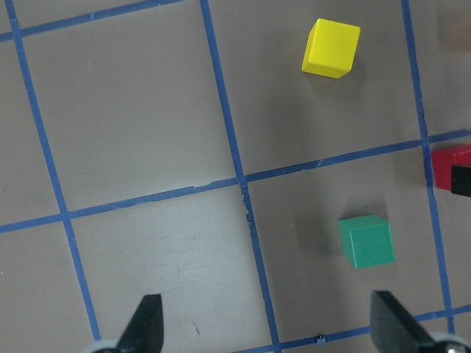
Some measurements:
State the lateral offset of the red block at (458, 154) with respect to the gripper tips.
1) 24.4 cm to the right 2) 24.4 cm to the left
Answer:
1) 24.4 cm to the right
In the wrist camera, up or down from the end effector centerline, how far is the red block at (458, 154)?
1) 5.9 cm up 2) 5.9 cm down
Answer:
1) 5.9 cm up
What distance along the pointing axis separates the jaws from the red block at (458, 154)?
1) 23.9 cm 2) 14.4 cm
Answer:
1) 23.9 cm
